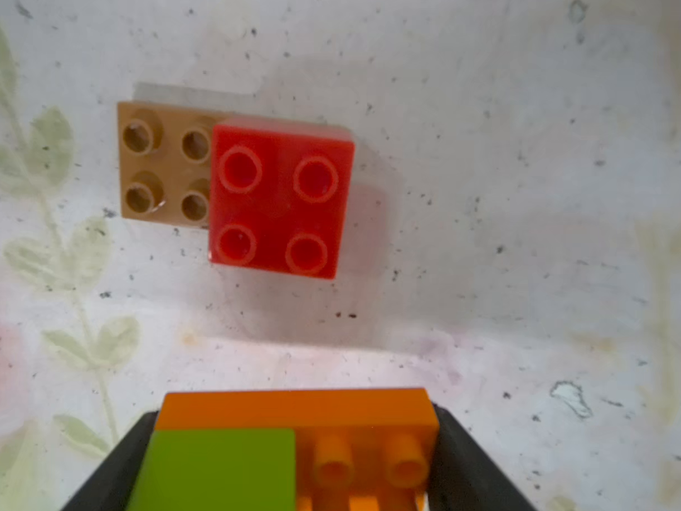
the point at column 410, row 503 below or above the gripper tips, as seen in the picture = below
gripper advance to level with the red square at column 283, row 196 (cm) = 1.4
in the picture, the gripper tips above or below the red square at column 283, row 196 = below
